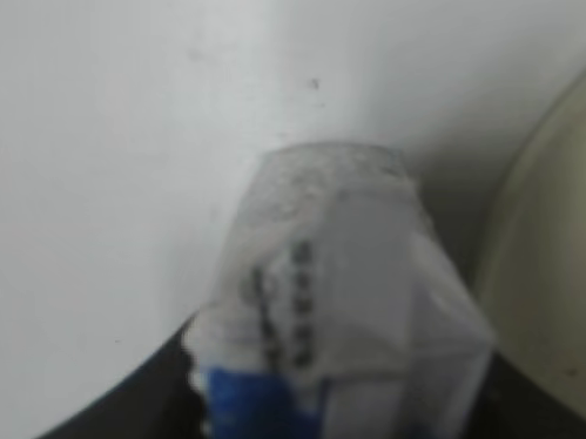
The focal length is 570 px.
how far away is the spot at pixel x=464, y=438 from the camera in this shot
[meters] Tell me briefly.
Maybe 0.09 m.

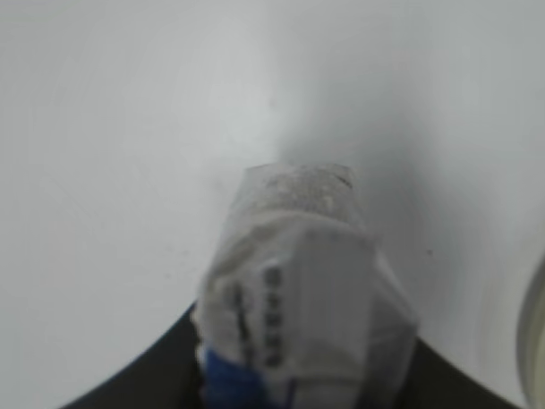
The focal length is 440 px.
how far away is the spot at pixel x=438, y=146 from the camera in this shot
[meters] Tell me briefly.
Maybe 0.23 m.

